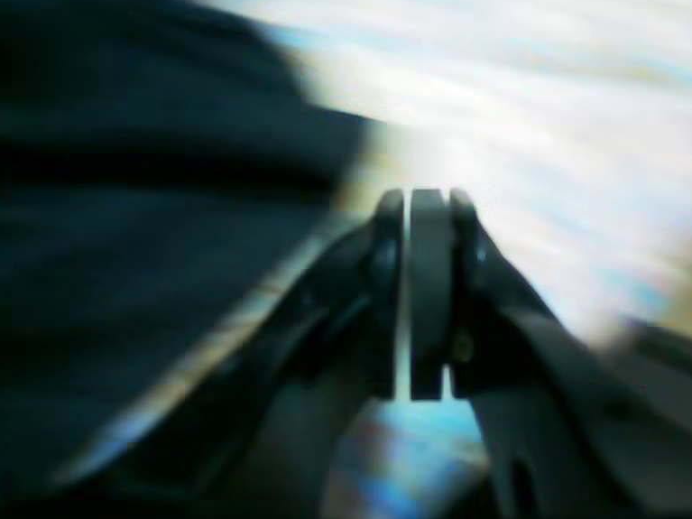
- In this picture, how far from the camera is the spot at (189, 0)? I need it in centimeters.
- about 10.8 centimeters
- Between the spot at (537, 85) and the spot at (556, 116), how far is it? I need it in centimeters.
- about 0.9 centimeters
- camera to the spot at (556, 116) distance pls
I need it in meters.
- about 0.118 meters
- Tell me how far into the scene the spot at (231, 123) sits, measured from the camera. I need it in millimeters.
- about 116 millimeters
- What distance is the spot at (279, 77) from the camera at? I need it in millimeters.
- about 115 millimeters
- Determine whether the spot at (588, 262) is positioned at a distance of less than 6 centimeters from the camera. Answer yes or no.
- no
